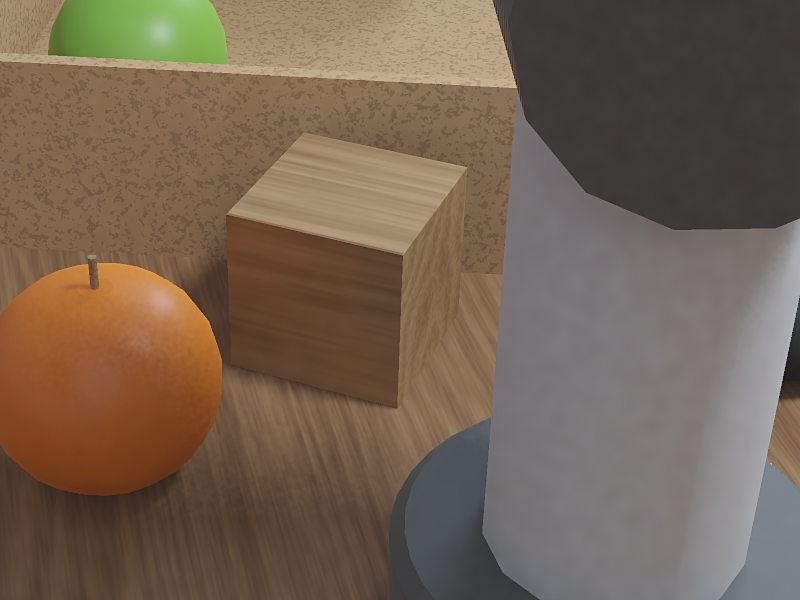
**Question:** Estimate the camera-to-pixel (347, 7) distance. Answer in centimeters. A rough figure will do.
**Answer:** Around 76 cm.

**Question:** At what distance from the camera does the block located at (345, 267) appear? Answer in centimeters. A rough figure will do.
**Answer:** Around 49 cm.

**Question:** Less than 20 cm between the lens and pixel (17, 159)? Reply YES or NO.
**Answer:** NO.

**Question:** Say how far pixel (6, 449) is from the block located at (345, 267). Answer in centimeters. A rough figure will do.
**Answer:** Around 11 cm.

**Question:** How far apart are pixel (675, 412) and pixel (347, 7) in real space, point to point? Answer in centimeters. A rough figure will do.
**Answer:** Around 45 cm.

